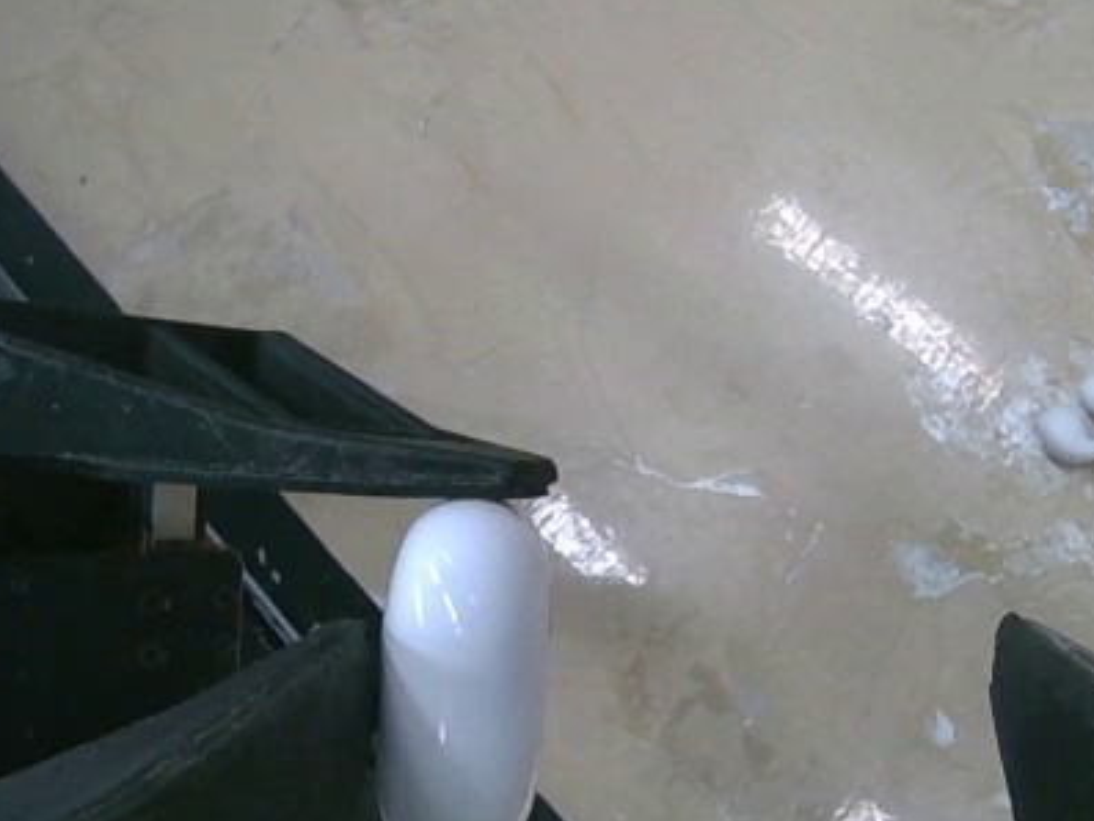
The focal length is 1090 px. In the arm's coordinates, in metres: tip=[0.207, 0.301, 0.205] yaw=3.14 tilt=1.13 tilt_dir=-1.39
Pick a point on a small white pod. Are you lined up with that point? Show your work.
Small white pod: at (467, 604)
Going straight down, the gripper lands at: (917, 700)
Error right in the picture ≈ -0.023 m
Error up in the picture ≈ 0.004 m
Picture right, in the arm's axes = (cos(yaw), sin(yaw)) = (cos(3.14), sin(3.14)) = (-1.000, 0.002)
Picture up, in the arm's axes = (-sin(yaw), cos(yaw)) = (-0.002, -1.000)
Move = error right * picture right + error up * picture up = -0.023 * (-1.000, 0.002) + 0.004 * (-0.002, -1.000) = (0.023, -0.004) m
Target = tip + move = (0.207, 0.301) + (0.023, -0.004) = (0.230, 0.297) m
Distance to move = sqrt(0.023^2 + (-0.004)^2) = 0.023 m
Lined up (within 0.02 m)? 0.023 >= 0.02, so no
